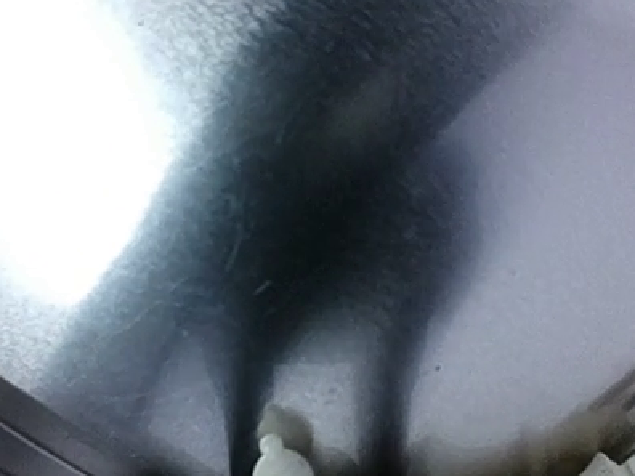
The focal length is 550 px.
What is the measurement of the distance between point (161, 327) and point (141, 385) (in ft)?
0.039

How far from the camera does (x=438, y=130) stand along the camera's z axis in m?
0.064

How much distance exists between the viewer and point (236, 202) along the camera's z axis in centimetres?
6.7

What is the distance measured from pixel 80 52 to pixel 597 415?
9.7cm

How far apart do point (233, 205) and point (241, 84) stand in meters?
0.015

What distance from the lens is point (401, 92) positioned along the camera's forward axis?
6.1cm

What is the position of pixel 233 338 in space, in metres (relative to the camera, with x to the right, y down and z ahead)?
(-0.012, 0.014, 0.076)

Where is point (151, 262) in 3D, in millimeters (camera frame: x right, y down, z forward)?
(-22, 3, 70)

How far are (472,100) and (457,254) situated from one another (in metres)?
0.021

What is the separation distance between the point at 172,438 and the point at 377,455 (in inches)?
1.36

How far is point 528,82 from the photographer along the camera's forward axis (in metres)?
0.061

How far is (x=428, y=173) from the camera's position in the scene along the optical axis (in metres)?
0.066

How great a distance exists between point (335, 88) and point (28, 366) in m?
0.063

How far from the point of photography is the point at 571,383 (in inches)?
3.23

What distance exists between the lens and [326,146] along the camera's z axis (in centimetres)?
6.4

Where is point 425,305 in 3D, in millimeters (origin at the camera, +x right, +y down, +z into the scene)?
(15, 9, 75)

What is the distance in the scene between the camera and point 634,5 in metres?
0.056

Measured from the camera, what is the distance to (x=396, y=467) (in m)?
0.090
